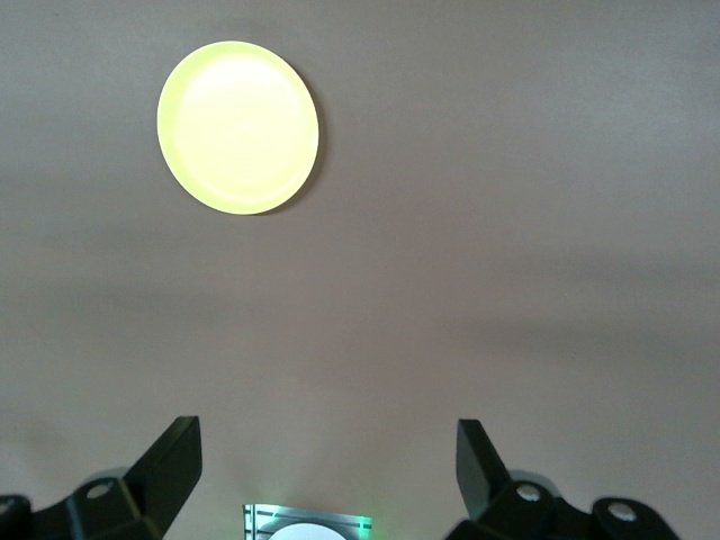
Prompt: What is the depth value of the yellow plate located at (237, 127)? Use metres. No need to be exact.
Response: 0.50 metres

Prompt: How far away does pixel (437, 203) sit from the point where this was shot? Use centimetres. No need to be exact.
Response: 50 centimetres

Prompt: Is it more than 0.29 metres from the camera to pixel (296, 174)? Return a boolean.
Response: true

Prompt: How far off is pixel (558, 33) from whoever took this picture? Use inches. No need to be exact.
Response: 18 inches

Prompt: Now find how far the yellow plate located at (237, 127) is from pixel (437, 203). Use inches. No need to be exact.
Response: 10 inches

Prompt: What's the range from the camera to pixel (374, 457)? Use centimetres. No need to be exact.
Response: 61 centimetres

